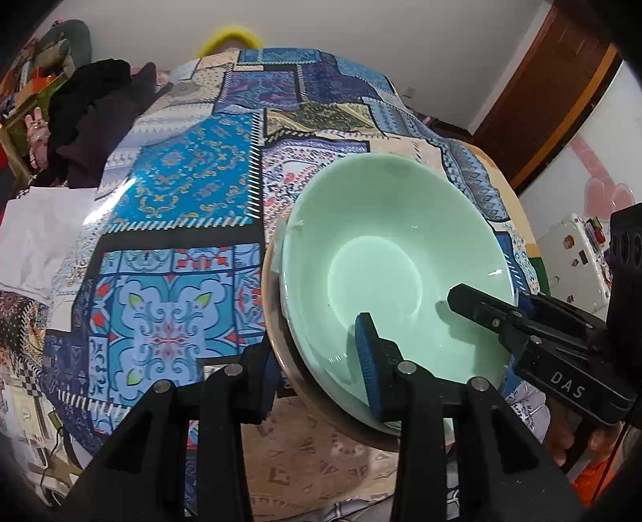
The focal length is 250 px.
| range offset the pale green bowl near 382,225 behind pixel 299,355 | 7 cm |
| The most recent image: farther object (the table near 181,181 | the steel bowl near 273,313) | the table |
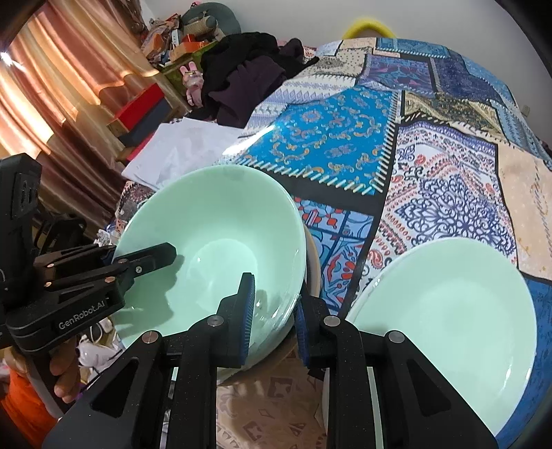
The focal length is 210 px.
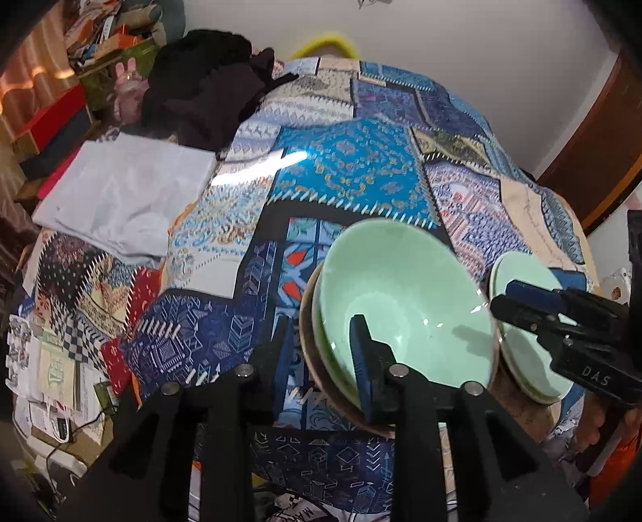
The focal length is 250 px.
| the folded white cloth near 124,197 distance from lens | 36 cm |
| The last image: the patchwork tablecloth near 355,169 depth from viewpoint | 31 cm |
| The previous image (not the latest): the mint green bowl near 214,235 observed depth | 17 cm |
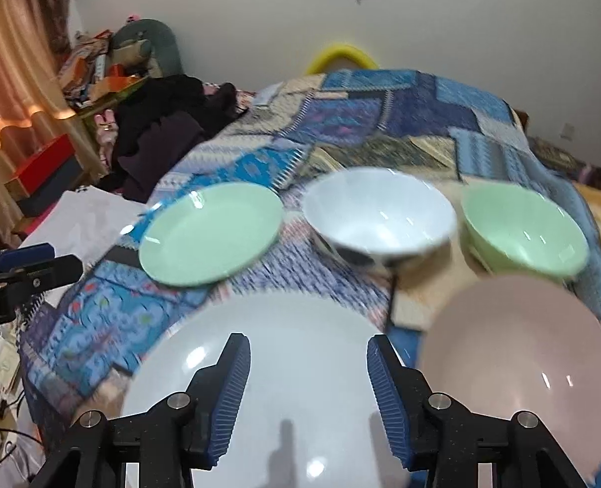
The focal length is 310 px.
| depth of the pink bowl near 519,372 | 16 cm |
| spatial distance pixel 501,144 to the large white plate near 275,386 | 51 cm |
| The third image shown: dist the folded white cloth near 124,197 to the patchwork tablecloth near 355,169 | 43 cm |
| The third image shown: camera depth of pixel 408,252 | 16 cm |
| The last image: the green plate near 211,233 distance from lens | 36 cm |
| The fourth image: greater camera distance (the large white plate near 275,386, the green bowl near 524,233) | the green bowl |
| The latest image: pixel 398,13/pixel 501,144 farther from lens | pixel 398,13 |
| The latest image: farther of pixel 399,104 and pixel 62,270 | pixel 399,104 |
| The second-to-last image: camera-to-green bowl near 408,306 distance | 16 cm |
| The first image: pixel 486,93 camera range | 142 cm |
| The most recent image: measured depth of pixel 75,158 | 88 cm |
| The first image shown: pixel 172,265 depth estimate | 21 cm |
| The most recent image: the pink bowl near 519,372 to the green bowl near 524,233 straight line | 17 cm |
